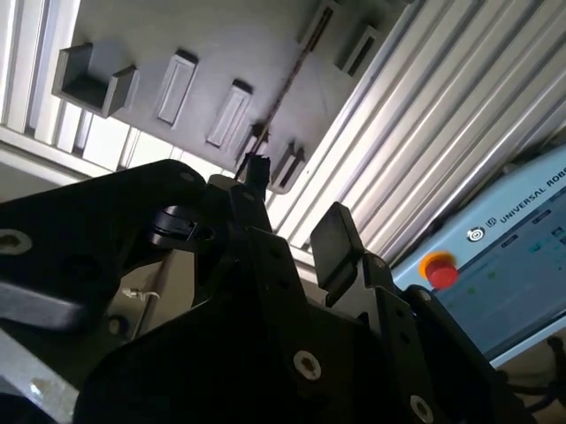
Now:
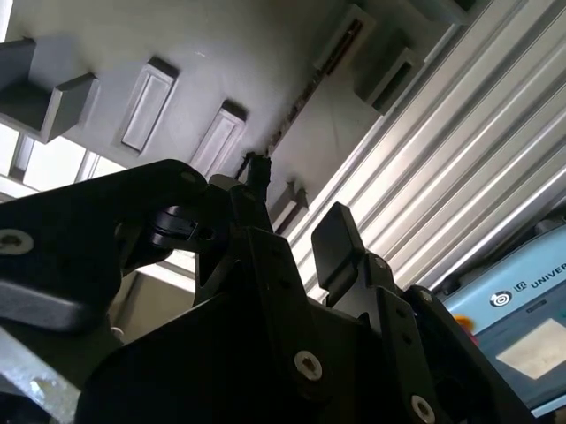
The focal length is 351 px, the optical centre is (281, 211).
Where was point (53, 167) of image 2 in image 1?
[105, 143]
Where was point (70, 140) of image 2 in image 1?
[117, 119]
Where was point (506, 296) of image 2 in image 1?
[480, 231]
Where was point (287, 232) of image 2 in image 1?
[290, 184]
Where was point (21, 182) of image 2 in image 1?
[81, 157]
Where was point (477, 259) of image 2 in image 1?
[456, 204]
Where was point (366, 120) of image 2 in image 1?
[346, 87]
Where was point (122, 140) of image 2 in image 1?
[158, 115]
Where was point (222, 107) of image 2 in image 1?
[233, 84]
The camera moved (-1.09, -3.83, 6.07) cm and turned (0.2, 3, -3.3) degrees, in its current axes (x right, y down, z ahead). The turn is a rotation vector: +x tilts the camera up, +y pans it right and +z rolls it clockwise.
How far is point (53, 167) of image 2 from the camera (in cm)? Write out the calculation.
In image 1: (105, 143)
Lens distortion: small
With the camera's turn undone = (105, 143) rotated by (-0.2, -3, 3.3) degrees = (86, 132)
Shift in y = 132 − 167 = -35 px
Pixels from centre = 132 − 211 = -79 px
Depth = (focal length × move down − pixels from centre × move ahead) ÷ shift = (351 × (-3.83) − (-79) × 6.07) ÷ (-35) = (-1344.33 − (-479.53)) ÷ (-35) = -864.8 ÷ (-35) = 24.7 cm
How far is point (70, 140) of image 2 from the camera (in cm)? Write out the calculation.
In image 1: (117, 119)
Lens distortion: small
With the camera's turn undone = (117, 119) rotated by (-0.2, -3, 3.3) degrees = (100, 108)
Shift in y = 108 − 140 = -32 px
Pixels from centre = 108 − 211 = -103 px
Depth = (focal length × move down − pixels from centre × move ahead) ÷ shift = (351 × (-3.83) − (-103) × 6.07) ÷ (-32) = (-1344.33 − (-625.21)) ÷ (-32) = -719.12 ÷ (-32) = 22.5 cm
